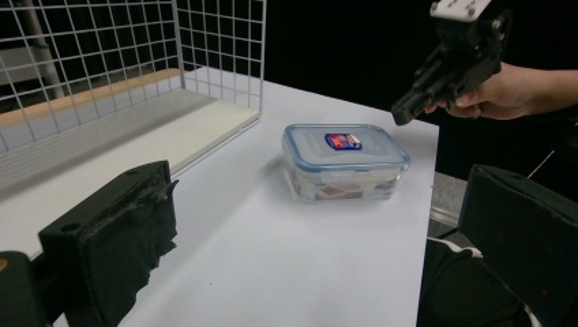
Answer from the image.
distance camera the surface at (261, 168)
35 centimeters
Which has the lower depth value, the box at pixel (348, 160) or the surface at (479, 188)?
the surface at (479, 188)
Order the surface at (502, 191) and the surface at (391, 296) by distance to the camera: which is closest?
the surface at (502, 191)
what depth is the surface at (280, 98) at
55 centimeters
